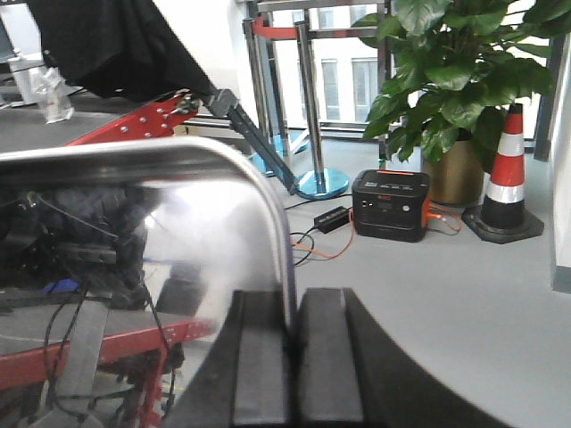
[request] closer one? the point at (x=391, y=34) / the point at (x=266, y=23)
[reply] the point at (x=391, y=34)
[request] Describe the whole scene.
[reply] An indoor space with a pale grey floor is seen past a dark, curved, see-through-looking object close to the camera. Red framing and black fabric are on the left, with a black box and orange cable on the floor further back. A large leafy plant in a gold-coloured pot and an orange-and-white traffic cone stand near a glass partition.
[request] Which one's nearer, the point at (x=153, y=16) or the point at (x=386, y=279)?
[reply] the point at (x=153, y=16)
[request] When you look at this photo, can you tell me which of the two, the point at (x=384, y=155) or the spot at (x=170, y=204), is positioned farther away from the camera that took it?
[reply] the point at (x=384, y=155)
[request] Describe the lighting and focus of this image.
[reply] The scene is brightly and evenly lit, with the background fairly clear and the dark object close to the camera softly blurred.
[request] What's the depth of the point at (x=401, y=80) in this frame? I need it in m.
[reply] 1.72 meters
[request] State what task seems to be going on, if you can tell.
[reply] Unclear; no obvious task is visible
